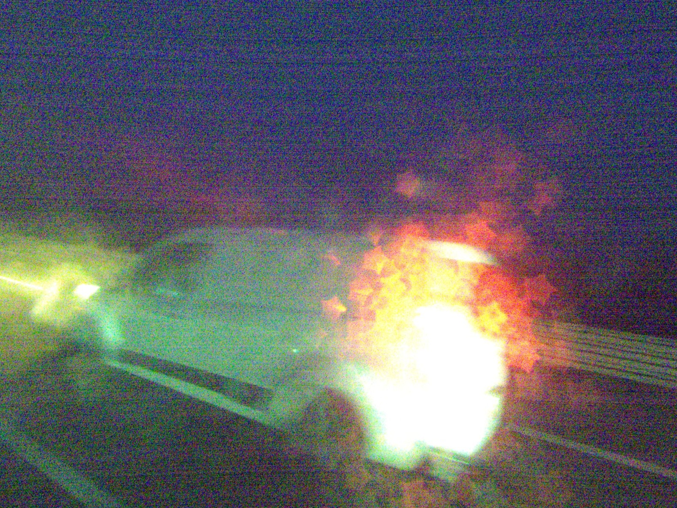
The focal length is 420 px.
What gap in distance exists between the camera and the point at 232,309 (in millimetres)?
3370

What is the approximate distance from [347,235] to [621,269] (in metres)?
46.2

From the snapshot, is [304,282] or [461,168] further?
[304,282]

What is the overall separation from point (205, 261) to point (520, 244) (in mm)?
2564

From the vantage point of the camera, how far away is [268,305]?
3202mm

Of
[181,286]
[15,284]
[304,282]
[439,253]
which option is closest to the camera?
[439,253]

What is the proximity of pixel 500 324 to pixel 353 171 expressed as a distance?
1423 millimetres

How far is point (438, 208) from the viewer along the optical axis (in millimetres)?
2704

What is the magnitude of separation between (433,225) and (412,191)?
27 centimetres

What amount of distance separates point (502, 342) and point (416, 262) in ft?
2.29

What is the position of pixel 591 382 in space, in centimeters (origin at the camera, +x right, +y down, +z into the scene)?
(461, 227, 780)

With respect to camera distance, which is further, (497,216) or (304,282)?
(304,282)

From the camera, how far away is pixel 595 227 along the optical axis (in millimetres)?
2227

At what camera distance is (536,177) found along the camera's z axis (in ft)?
7.93

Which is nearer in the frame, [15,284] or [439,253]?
[439,253]

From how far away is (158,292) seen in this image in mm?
3965

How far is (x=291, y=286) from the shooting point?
3186mm

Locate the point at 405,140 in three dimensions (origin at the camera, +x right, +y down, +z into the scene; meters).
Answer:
(0.47, -0.76, 2.97)

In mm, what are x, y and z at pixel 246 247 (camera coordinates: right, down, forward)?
(-781, -51, 3519)

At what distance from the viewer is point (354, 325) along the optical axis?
2.84m

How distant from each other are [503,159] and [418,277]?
2.74ft

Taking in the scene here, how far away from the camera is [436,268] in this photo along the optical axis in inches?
106

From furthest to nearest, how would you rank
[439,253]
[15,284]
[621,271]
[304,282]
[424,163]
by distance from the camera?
1. [621,271]
2. [15,284]
3. [304,282]
4. [439,253]
5. [424,163]
